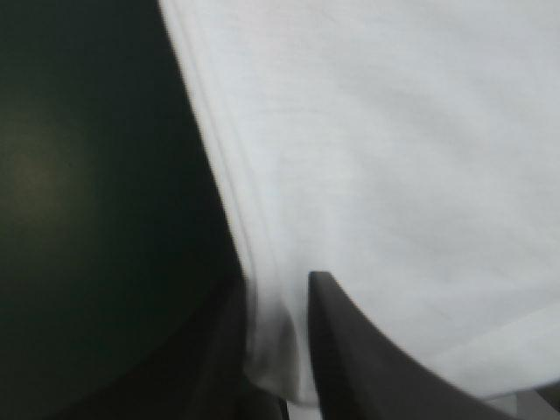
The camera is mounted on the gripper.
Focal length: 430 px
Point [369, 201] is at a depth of 6.4 inches.
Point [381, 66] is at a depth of 6.4 inches.
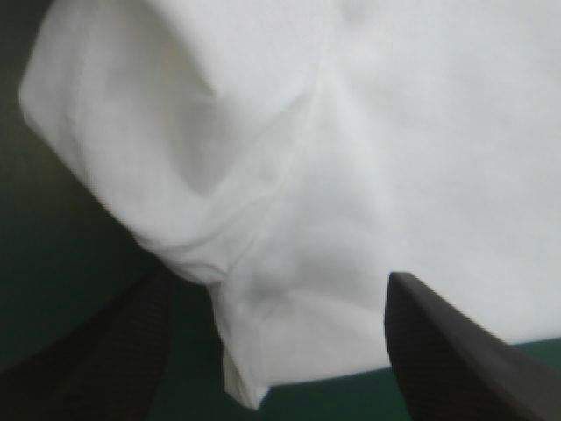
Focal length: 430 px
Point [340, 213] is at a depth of 5.9 inches.
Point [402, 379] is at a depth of 4.2 inches.
